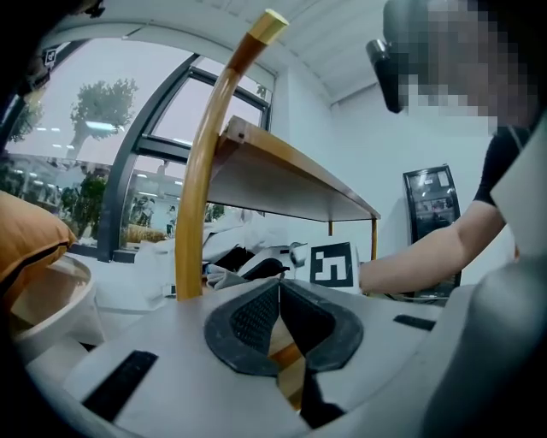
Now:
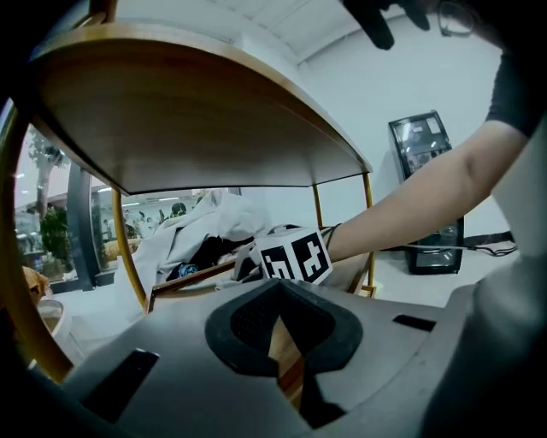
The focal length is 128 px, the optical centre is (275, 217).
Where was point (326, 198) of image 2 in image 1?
[338, 232]
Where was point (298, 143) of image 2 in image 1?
[331, 202]
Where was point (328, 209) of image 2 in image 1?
hidden
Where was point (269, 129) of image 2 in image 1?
[320, 196]
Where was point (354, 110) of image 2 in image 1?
[374, 156]
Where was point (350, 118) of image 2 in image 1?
[370, 163]
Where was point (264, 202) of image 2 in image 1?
[285, 227]
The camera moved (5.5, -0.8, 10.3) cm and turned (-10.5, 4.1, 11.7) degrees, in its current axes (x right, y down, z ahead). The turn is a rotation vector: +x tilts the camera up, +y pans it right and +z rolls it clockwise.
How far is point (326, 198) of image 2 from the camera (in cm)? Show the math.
Same point in image 1: (338, 232)
Lens distortion: small
Without the rotation = (338, 232) rotated by (10.5, -4.1, -11.7) degrees = (327, 197)
Parallax in x = 327 - 326 = 1 px, too small to triangulate
Depth ≈ 122.9 cm
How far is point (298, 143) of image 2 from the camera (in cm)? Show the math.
Same point in image 1: (331, 202)
Lens distortion: too large to triangulate
Depth ≈ 13.9 cm
